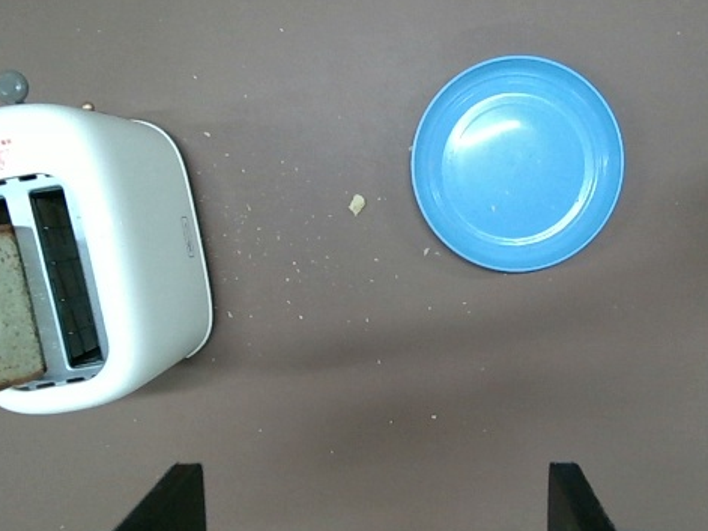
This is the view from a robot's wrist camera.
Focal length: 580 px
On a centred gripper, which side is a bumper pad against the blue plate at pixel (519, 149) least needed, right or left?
left

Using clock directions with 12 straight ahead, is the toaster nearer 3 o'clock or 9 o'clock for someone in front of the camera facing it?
3 o'clock

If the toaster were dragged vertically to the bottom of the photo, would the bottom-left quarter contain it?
yes

